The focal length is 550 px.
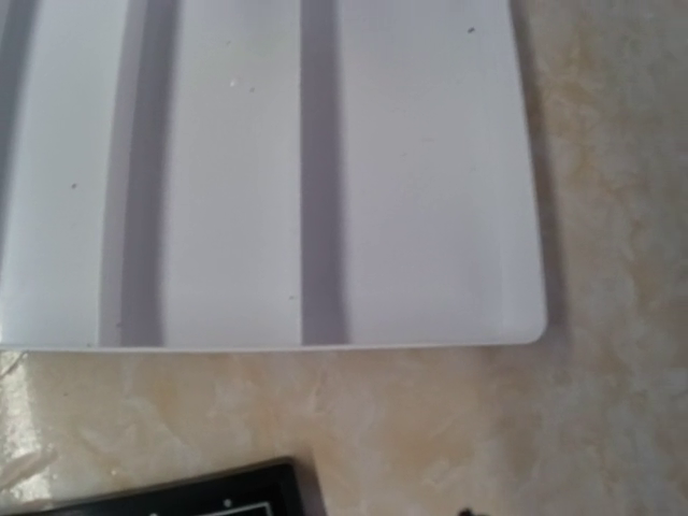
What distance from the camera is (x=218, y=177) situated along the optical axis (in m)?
0.253

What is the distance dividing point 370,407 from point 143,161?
15.6 cm

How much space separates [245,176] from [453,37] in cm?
13.6

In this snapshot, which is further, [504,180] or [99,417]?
[504,180]

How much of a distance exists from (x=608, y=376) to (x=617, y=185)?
0.338ft

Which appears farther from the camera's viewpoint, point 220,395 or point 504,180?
point 504,180

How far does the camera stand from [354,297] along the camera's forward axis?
9.88 inches

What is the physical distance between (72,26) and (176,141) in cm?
9.1

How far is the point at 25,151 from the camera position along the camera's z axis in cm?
24.4

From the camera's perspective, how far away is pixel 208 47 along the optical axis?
0.264m

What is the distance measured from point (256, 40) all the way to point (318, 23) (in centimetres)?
3.4

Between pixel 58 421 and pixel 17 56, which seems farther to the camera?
pixel 17 56

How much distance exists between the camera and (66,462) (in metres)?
0.224

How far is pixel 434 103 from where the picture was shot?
10.73 inches

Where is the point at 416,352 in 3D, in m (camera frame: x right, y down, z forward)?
(0.036, 0.043, 0.251)

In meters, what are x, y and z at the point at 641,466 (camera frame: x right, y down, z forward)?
(0.157, 0.108, 0.253)

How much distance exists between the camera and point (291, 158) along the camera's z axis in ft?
0.848

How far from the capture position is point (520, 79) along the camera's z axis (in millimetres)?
283

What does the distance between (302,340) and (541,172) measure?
15.0 cm

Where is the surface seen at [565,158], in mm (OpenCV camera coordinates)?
(121, -53, 278)

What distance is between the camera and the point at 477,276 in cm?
25.9
